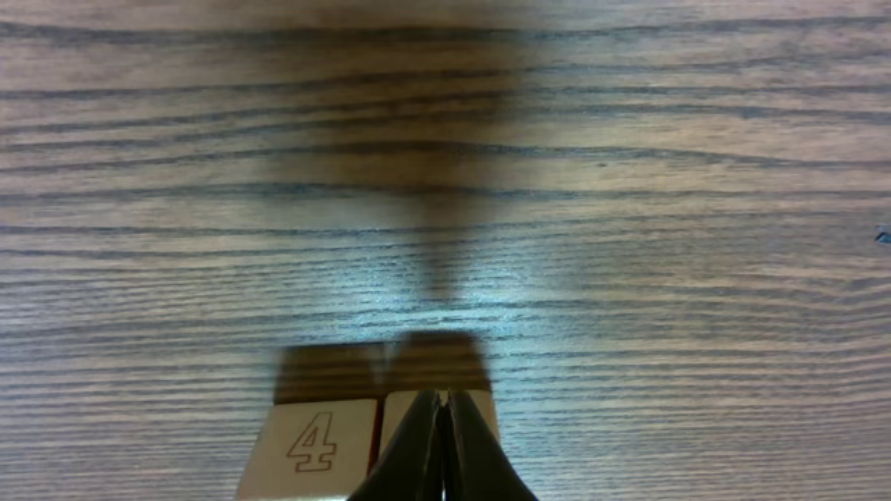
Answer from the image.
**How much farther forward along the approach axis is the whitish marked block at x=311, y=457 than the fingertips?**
roughly 0.6 cm

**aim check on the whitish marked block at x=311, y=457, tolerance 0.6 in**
no

